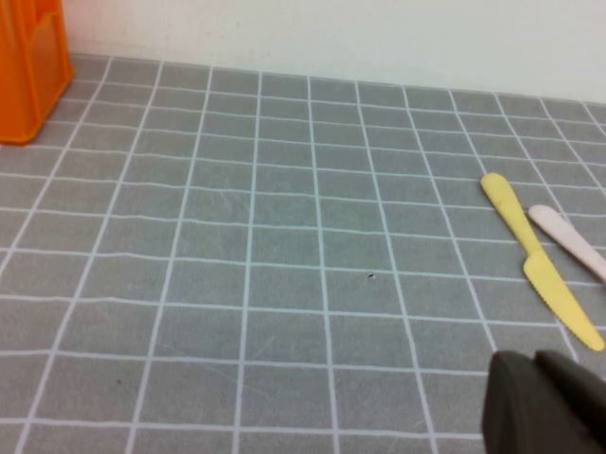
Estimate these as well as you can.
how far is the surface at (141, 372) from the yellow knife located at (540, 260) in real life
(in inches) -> The distance is about 11.0 in.
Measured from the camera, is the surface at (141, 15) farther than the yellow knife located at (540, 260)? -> Yes.
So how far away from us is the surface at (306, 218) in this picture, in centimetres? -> About 41.8 cm from the camera.
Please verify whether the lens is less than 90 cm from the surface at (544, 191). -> Yes.
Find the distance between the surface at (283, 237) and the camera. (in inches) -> Looks like 15.7 in.
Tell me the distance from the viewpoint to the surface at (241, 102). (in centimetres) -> It's about 52.5 cm away.
